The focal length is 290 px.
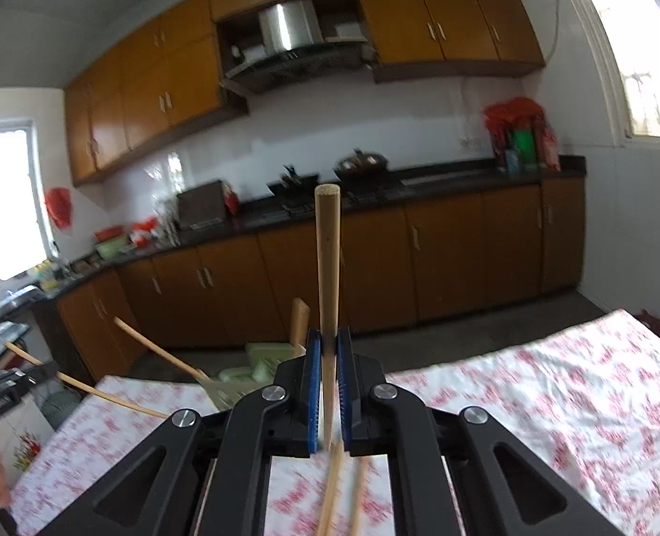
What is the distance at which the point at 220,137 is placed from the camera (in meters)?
1.846

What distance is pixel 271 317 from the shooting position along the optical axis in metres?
1.617

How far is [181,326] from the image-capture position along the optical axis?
172.2 cm

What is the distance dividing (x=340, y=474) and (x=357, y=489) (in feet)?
0.108

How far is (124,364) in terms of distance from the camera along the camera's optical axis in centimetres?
155.9

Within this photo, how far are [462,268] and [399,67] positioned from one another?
3.876 ft

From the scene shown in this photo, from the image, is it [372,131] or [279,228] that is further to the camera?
[372,131]

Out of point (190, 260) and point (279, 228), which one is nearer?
point (279, 228)

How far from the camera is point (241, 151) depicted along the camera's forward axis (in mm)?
1869

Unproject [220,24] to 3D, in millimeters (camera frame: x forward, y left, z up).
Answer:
(1262, 697, 1538)

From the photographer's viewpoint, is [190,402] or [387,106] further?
[387,106]

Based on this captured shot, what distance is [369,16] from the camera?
3.831ft

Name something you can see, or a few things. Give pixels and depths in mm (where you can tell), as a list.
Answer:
- desk (566, 381): 307 mm
- basket (254, 367)

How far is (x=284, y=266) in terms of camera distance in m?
1.500

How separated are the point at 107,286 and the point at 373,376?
82.68 inches

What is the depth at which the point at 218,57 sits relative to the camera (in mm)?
1317

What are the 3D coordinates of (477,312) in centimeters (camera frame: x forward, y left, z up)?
(156.3, -87.2, -26.5)

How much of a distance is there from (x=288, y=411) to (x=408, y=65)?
176.4 centimetres
